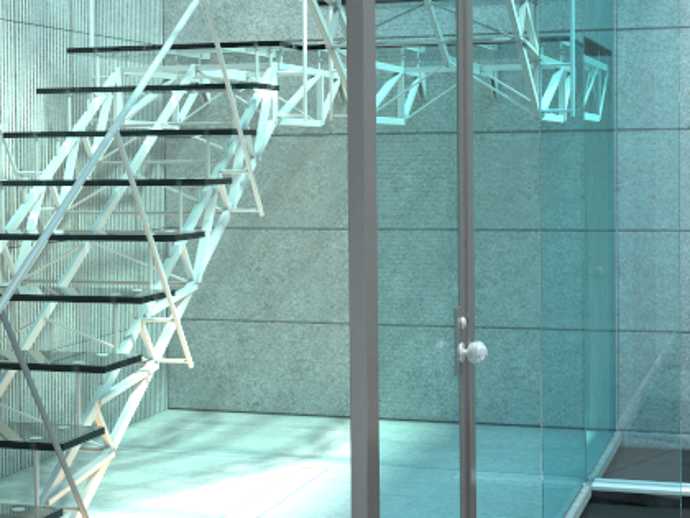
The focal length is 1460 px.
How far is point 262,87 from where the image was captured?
193 inches

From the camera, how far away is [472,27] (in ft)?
10.3

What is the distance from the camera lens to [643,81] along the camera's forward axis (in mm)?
3975

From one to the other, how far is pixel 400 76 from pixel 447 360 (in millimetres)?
670

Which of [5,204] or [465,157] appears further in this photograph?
[5,204]

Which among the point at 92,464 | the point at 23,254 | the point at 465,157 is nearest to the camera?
the point at 465,157

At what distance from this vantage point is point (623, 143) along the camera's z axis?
158 inches

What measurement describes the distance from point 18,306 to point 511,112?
2.31 metres

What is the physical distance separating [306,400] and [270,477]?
3.94ft

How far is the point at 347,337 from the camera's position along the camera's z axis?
6.25 m

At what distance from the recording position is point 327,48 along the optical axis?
4.85 meters

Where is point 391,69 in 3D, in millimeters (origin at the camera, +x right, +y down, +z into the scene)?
(82, -332, 2545)

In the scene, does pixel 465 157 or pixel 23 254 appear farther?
pixel 23 254

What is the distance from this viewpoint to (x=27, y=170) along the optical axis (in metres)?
5.27

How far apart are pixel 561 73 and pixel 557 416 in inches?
37.7

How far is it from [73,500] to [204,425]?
1.36 m

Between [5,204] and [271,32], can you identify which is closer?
[5,204]

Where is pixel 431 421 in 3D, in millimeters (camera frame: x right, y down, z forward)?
(167, 315, 2855)

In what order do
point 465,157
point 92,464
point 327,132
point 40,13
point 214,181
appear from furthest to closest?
point 327,132
point 40,13
point 214,181
point 92,464
point 465,157

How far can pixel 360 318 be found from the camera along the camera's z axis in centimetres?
236

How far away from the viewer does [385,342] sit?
2520 mm

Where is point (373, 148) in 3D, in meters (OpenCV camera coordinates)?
(0.05, -0.18, 2.40)

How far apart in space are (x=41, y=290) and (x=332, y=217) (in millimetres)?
2174
